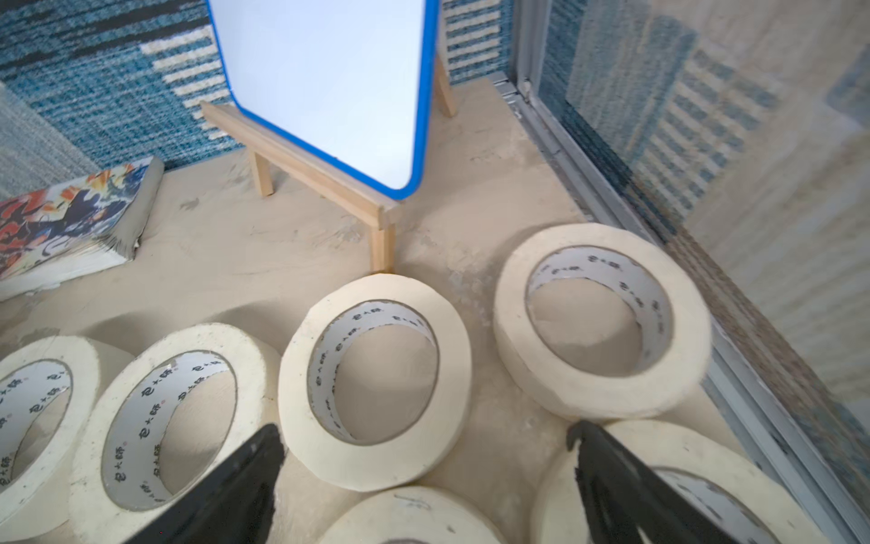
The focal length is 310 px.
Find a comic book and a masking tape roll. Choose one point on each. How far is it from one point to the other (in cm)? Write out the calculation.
Comic book: pixel (70, 227), depth ≈ 31.6 cm
Masking tape roll: pixel (385, 299), depth ≈ 20.3 cm
Offset across the image ≈ 34.7 cm
Depth offset = 31.6 - 20.3 = 11.3 cm
Distance = √(offset across the image² + depth offset²) = √(34.7² + 11.3²) = 36.5 cm
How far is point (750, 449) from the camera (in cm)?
18.6
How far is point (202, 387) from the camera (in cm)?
22.9
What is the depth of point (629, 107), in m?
0.279
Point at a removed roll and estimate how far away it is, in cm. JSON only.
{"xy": [119, 495], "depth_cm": 16.8}
